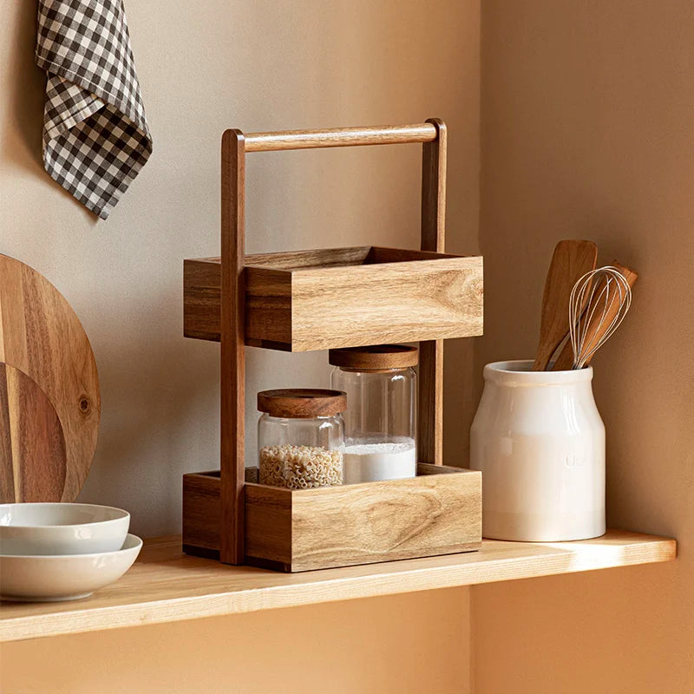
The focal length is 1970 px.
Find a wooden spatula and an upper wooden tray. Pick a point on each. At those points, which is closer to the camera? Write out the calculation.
Wooden spatula: at (560, 292), depth: about 194.6 cm
Upper wooden tray: at (342, 297), depth: about 173.2 cm
Depths: 173.2 < 194.6
Closer to the camera: upper wooden tray
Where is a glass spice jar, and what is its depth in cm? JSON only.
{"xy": [377, 410], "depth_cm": 186.6}
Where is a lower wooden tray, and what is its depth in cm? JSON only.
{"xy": [342, 520], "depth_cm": 174.5}
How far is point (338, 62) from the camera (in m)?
2.005
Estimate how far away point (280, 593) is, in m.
1.684
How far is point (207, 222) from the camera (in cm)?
193.9
